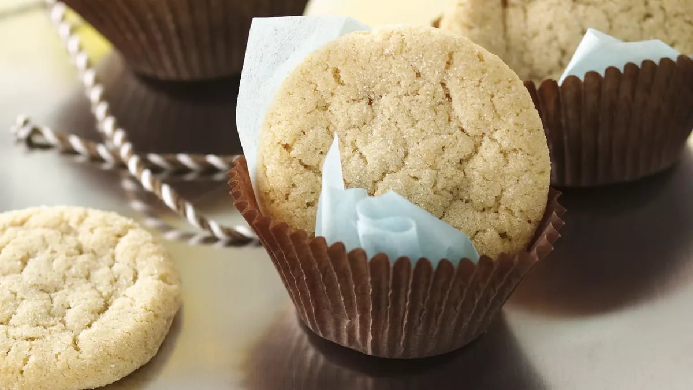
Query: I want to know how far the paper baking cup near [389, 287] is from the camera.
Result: about 23.3 cm
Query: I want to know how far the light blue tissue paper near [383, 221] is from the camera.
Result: about 23.1 cm
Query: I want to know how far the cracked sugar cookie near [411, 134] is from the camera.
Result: about 24.0 cm
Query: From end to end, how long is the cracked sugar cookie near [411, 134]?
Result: about 5.9 cm
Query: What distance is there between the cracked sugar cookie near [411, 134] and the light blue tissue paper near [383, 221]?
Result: about 2.1 cm
